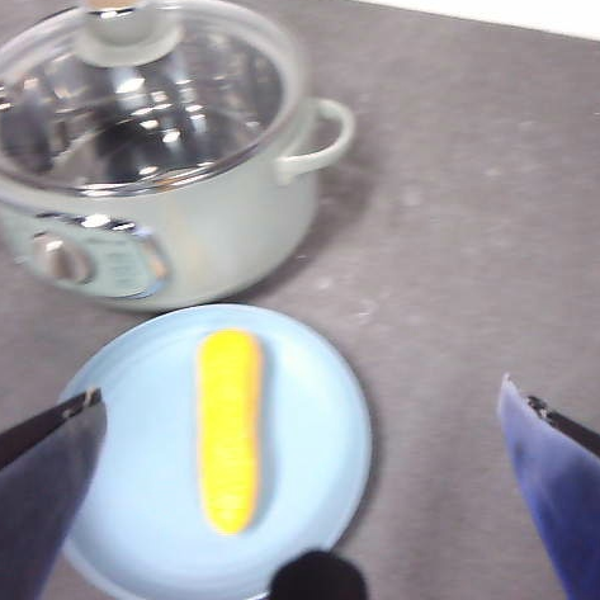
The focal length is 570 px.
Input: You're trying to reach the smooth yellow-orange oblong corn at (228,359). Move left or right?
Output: left
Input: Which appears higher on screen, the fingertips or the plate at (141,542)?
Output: The fingertips are higher in the camera image.
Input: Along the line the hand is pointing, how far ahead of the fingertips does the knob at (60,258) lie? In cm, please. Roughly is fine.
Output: The knob at (60,258): 23 centimeters.
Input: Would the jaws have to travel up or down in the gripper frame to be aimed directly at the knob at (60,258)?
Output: The gripper should go down.
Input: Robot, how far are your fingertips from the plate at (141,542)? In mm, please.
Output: Close to 251 millimeters.
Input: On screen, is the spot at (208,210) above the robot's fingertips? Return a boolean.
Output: True.
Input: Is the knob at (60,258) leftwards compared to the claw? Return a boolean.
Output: True
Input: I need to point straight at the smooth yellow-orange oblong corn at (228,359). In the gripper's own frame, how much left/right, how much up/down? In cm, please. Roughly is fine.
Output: It's 5 centimeters left and 10 centimeters down.
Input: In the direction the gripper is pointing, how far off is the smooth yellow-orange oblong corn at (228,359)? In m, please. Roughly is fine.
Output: Roughly 0.21 meters.
